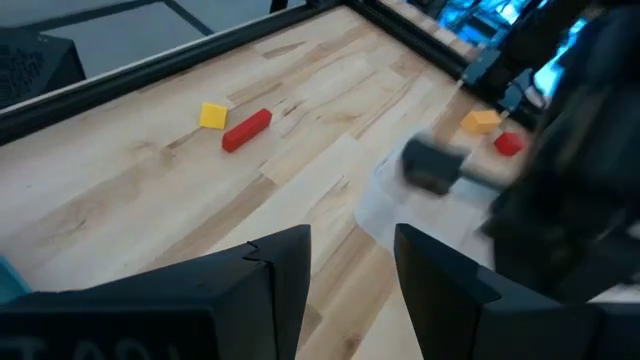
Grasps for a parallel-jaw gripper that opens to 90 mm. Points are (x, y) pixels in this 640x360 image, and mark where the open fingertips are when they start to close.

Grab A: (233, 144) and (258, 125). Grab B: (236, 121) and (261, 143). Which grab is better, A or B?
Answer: B

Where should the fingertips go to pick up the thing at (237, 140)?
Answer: [[231, 119], [263, 147]]

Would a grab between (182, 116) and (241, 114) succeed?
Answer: Yes

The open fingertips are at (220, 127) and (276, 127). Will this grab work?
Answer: No

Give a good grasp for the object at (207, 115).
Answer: [[190, 109], [238, 123]]

